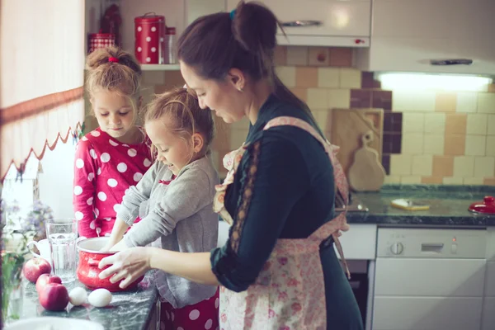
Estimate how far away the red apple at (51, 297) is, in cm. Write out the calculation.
Edge pixels: (38, 297), (68, 297)
Actual span ≈ 6.9 cm
Span in pixels = 68 − 38 = 30 px
Focal length ≈ 620 px
Depth = focal length × actual span ÷ span in pixels = 620 × 6.9 ÷ 30 = 142.6 cm
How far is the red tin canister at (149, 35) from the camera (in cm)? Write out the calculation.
Edge pixels: (149, 13), (149, 64)
Actual span ≈ 23.0 cm
Span in pixels = 64 − 13 = 51 px
Depth = focal length × actual span ÷ span in pixels = 620 × 23.0 ÷ 51 = 279.6 cm
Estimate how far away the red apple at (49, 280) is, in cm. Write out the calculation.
Edge pixels: (36, 290), (61, 279)
Actual span ≈ 6.4 cm
Span in pixels = √((61 − 36)² + (290 − 279)²) = 27 px
Depth = focal length × actual span ÷ span in pixels = 620 × 6.4 ÷ 27 = 147.0 cm
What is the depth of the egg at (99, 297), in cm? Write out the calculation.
Edge pixels: (87, 297), (112, 297)
Actual span ≈ 5.7 cm
Span in pixels = 112 − 87 = 25 px
Depth = focal length × actual span ÷ span in pixels = 620 × 5.7 ÷ 25 = 141.4 cm
